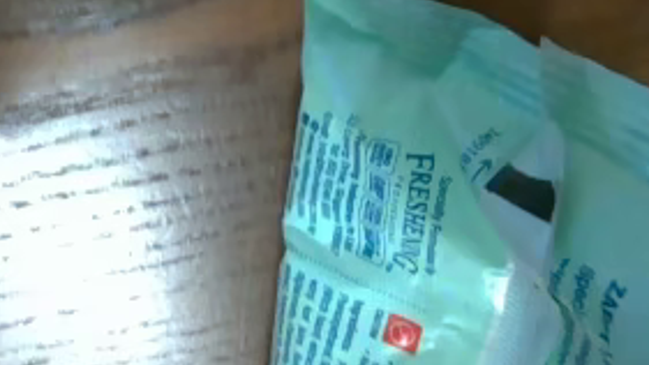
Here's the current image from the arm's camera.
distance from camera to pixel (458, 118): 11.0 cm.
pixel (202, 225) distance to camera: 13.7 cm.
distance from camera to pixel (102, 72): 11.9 cm.
